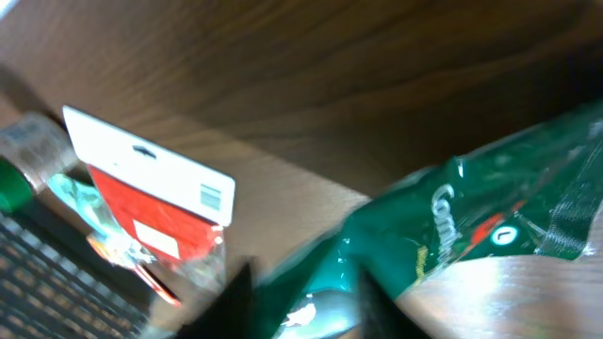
Q1. If you traced a finger across the picture starting from its right side, would it hit the smooth green plastic lid at column 15, row 188 after the red carded pack at column 168, row 196?
1) yes
2) no
A1. 1) yes

Q2. If a left-to-right scan line sweeps across the photo, does it pass the gripper after or before the red carded pack at column 168, row 196?
1) before
2) after
A2. 2) after

Q3. Is the smooth green plastic lid at column 15, row 188 inside a full-height crop that spans from the image's right edge to the gripper?
1) yes
2) no
A3. 2) no

